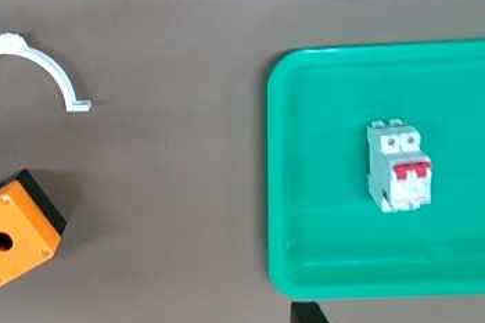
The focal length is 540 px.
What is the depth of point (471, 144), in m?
0.532
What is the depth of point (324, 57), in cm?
48.6
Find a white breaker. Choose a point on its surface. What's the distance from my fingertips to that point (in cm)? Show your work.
Where the fingertips would meet: at (132, 314), depth: about 16.4 cm
White breaker: at (401, 168), depth: about 47.1 cm
Forward = object depth - fingertip depth = 47.1 - 16.4 = 30.7 cm
Right of the fingertips: about 21.6 cm
Down from the fingertips: about -1.6 cm
Total distance = sqrt(forward^2 + right^2 + down^2) = sqrt(30.7^2 + 21.6^2 + (-1.6)^2) = 37.6 cm
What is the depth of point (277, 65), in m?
0.491
